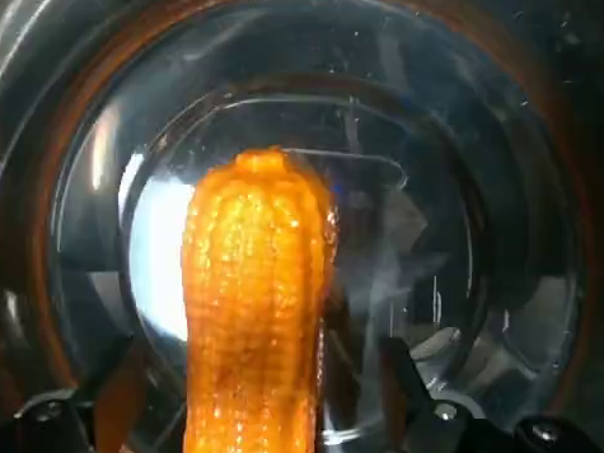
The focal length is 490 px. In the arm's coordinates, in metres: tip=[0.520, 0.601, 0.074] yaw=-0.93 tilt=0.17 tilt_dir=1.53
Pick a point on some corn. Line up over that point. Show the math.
Corn: pixel (258, 243)
Going straight down, the gripper lands at: (263, 349)
Gap right in the picture ≈ 0.003 m
Gap up in the picture ≈ 0.037 m
Picture right, in the arm's axes = (cos(yaw), sin(yaw)) = (cos(-0.93), sin(-0.93)) = (0.598, -0.802)
Picture up, in the arm's axes = (-sin(yaw), cos(yaw)) = (0.802, 0.598)
Move = gap right × picture right + gap up × picture up = 0.003 × (0.598, -0.802) + 0.037 × (0.802, 0.598) = (0.031, 0.020) m
Goal = tip + move = (0.520, 0.601) + (0.031, 0.020) = (0.551, 0.621) m
Distance to move = √(0.031² + 0.020²) = 0.037 m
Lined up already (within 0.02 m)? 0.037 ≥ 0.02, so no
